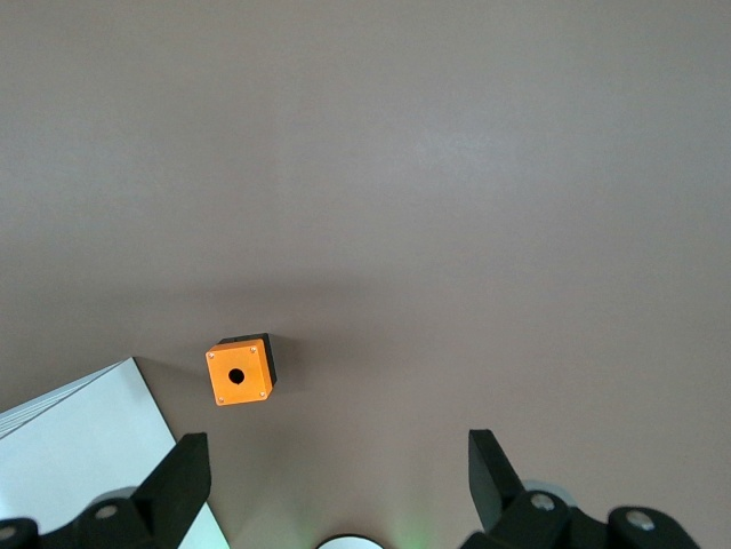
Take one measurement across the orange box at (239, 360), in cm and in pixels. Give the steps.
True span: about 8.9 cm
Endpoints: (235, 338), (247, 402)
Span in pixels = sqrt((247 - 235)^2 + (402 - 338)^2) = 65 px
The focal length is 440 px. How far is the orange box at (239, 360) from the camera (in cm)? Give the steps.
Depth = focal length * true span / span in pixels = 440 * 8.9 / 65 = 60.2 cm
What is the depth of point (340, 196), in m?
0.62
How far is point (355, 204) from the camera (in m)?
0.62
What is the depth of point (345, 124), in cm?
60.0
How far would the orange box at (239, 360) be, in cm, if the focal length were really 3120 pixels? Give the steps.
Depth = focal length * true span / span in pixels = 3120 * 8.9 / 65 = 427.2 cm
